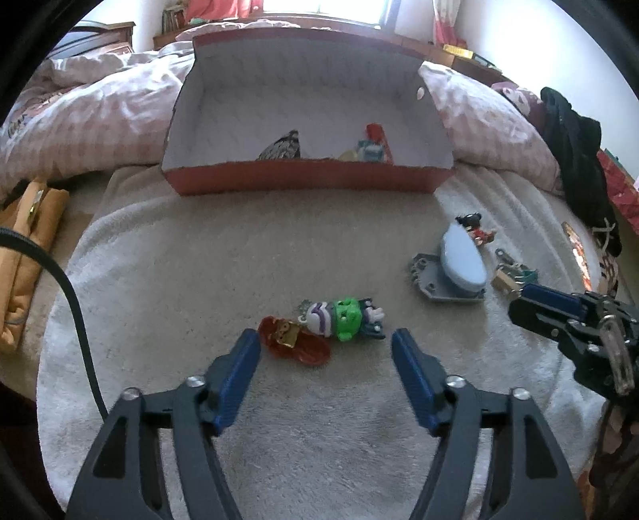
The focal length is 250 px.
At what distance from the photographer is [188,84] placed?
0.575ft

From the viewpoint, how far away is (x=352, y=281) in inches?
6.57

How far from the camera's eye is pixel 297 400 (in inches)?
4.60

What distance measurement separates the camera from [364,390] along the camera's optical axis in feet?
0.41

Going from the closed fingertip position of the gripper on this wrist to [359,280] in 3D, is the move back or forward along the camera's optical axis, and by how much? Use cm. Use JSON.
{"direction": "forward", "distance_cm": 3.8}

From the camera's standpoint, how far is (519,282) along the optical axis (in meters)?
0.17

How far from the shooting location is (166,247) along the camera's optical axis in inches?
6.51

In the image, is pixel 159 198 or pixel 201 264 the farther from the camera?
pixel 159 198

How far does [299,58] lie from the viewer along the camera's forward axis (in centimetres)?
20.7

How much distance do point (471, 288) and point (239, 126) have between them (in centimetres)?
27.1

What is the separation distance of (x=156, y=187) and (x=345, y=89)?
0.26 metres

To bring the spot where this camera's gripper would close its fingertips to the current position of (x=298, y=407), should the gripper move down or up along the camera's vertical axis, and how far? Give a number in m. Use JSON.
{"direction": "down", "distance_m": 0.039}

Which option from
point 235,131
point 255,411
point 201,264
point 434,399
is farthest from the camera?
point 235,131

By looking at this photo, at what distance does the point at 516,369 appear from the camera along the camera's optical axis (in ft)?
0.44

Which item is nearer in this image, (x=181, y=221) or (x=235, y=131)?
(x=181, y=221)

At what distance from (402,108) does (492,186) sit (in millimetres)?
170

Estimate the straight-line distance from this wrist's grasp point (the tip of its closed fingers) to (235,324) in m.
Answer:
0.05

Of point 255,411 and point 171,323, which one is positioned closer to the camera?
point 255,411

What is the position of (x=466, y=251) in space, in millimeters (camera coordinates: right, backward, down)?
(113, -172, -14)

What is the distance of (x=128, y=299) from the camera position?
0.442ft

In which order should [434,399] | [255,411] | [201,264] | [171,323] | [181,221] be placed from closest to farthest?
[434,399] < [255,411] < [171,323] < [201,264] < [181,221]

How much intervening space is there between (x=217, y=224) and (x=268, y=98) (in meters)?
0.18

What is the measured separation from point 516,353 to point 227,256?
0.779 ft

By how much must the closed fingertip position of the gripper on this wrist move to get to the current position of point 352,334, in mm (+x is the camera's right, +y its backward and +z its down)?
(16, -1, 2)

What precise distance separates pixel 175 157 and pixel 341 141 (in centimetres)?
17.2

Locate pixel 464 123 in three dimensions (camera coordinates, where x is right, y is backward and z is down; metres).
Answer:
(0.215, -0.282, -0.223)

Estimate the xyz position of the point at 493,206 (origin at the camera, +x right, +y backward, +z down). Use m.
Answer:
(0.220, -0.259, -0.081)
